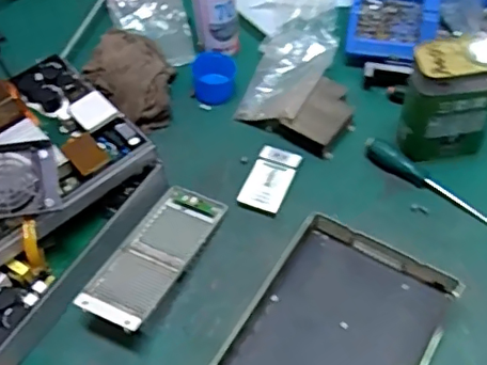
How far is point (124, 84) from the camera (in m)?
0.910
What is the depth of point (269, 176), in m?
0.841
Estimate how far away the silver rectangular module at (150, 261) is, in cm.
77.2
